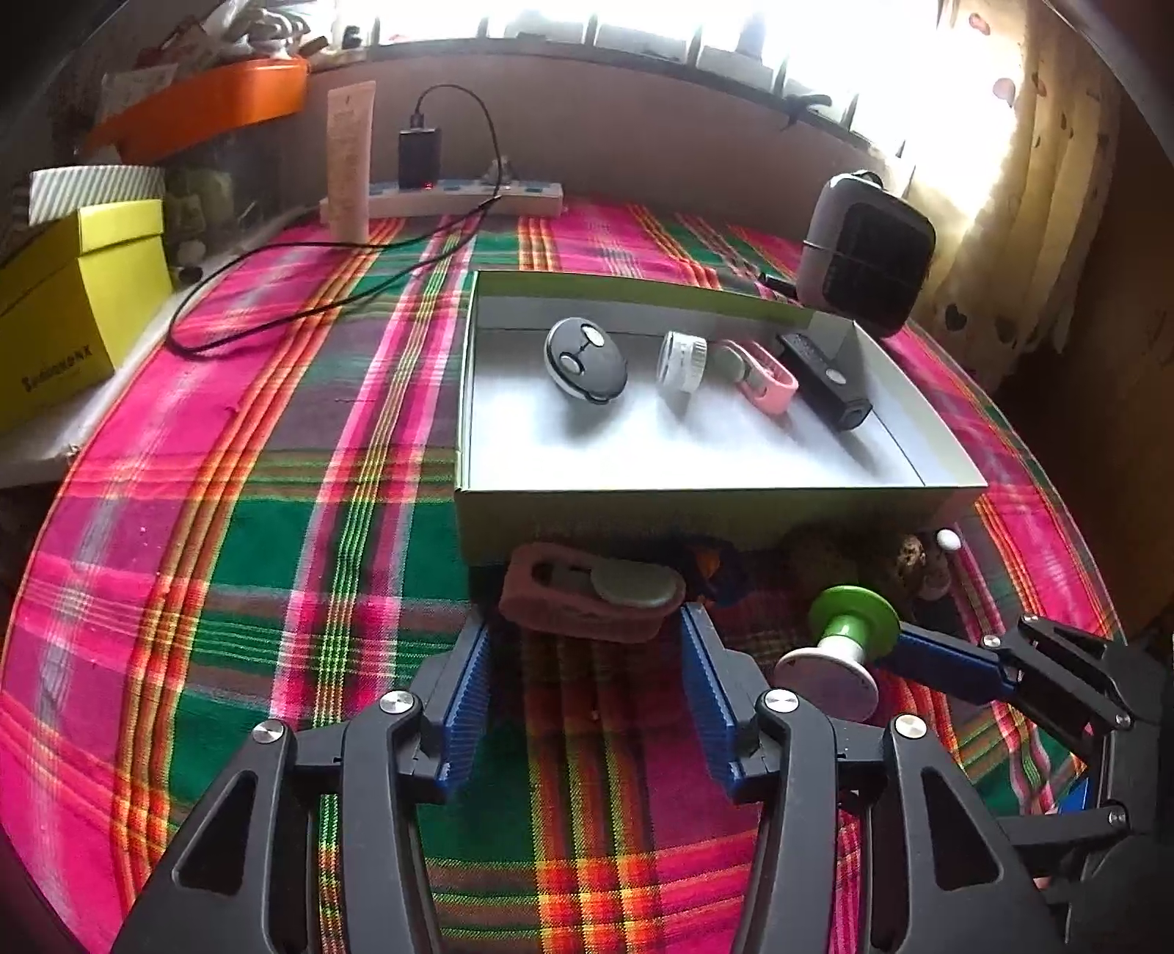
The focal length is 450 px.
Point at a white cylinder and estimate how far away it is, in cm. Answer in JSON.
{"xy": [682, 362], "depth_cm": 19.3}
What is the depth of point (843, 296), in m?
0.303
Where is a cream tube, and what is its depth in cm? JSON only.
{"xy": [351, 162], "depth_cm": 24.1}
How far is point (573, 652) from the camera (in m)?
0.126
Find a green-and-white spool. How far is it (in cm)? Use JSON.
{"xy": [844, 649], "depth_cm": 10.8}
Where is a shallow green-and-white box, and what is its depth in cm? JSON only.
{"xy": [705, 499], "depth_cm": 12.5}
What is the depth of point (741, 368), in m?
0.216
